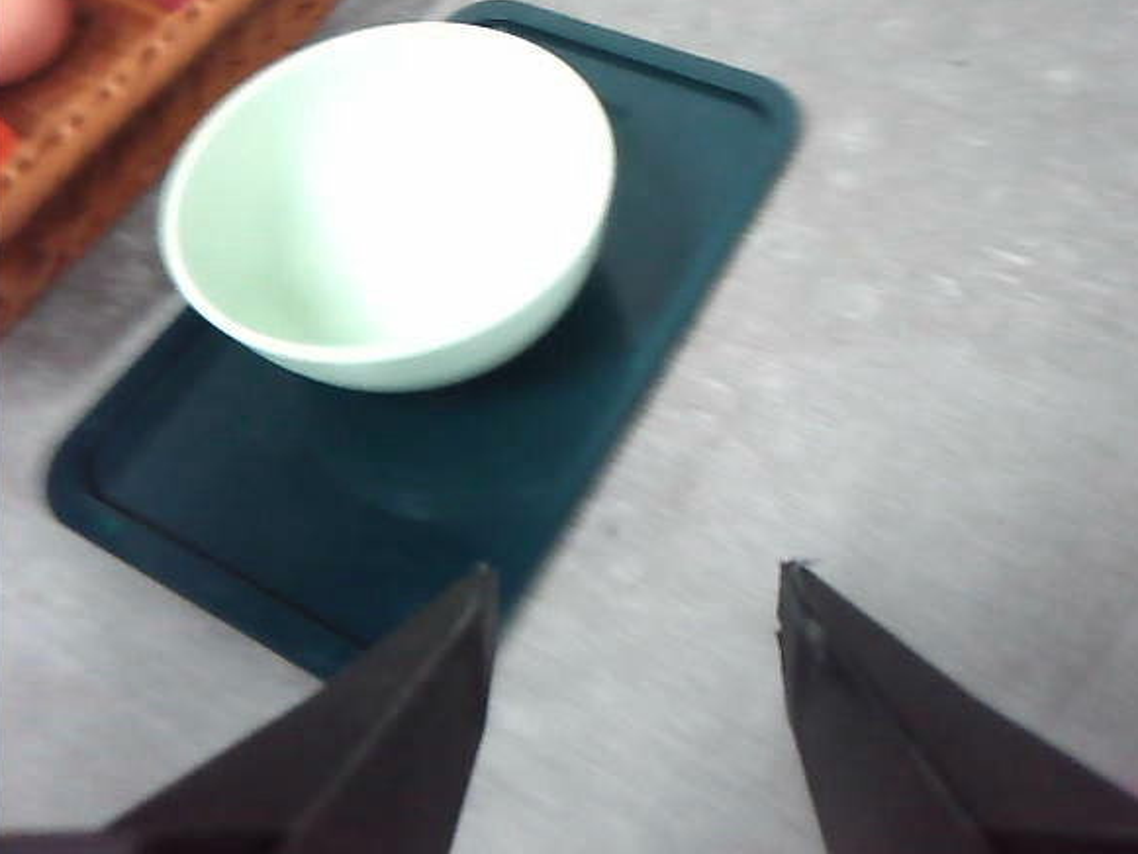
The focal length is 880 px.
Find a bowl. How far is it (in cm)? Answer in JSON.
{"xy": [384, 212], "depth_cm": 31.2}
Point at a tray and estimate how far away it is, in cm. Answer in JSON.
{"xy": [310, 510], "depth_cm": 27.8}
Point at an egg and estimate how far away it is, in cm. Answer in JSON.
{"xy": [32, 16], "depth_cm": 36.2}
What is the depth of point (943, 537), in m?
0.265
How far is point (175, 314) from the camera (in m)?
0.322
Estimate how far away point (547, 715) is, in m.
0.247
